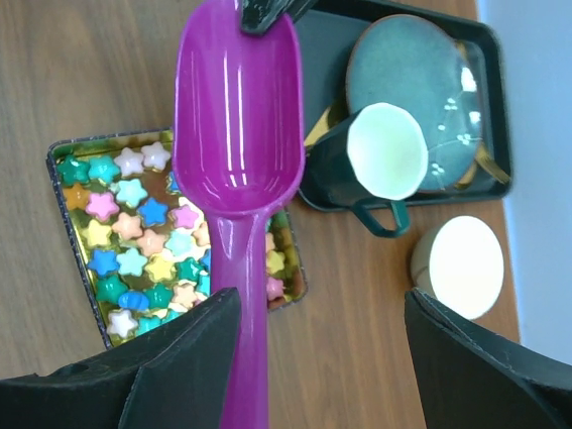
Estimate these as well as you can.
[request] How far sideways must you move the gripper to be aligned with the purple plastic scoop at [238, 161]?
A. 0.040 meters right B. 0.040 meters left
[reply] B.
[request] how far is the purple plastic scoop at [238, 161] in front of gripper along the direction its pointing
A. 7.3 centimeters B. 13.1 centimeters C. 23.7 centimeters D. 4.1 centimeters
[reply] A.
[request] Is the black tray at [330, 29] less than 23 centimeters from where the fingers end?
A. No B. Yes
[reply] A.
